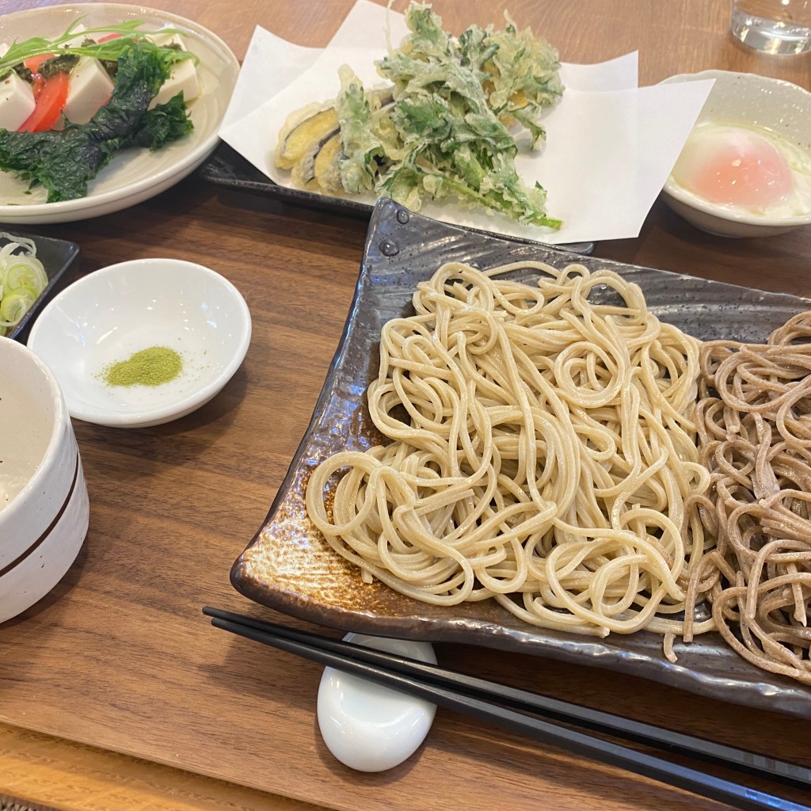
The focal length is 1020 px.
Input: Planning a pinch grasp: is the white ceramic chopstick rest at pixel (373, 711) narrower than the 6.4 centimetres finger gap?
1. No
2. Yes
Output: 2.
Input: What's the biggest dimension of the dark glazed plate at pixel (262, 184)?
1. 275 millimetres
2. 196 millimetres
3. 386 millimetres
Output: 2.
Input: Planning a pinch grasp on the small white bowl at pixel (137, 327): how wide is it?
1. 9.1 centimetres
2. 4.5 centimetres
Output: 1.
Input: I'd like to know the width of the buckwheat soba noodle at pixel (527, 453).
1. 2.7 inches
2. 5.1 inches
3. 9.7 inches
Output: 2.
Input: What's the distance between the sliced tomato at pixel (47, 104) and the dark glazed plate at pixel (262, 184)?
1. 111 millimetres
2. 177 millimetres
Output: 1.
